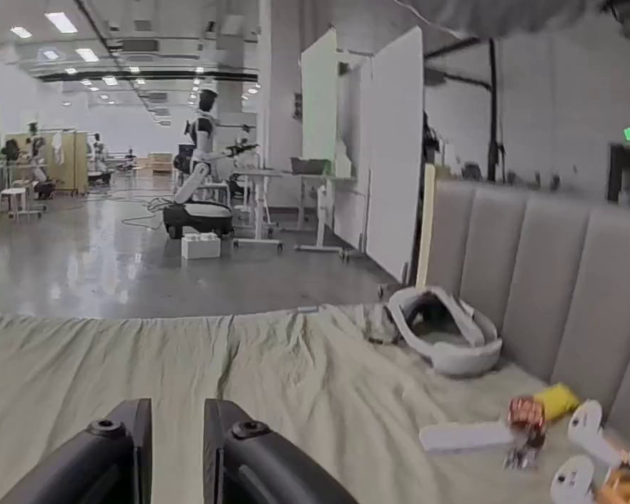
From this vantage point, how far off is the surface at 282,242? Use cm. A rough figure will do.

approx. 393 cm

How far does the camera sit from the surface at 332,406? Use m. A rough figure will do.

approx. 0.64 m

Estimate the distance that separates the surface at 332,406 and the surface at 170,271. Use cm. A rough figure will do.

approx. 261 cm

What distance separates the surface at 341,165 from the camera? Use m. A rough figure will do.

approx. 3.77 m

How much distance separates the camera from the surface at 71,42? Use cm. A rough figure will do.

approx. 581 cm

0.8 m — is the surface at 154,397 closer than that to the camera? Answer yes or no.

yes

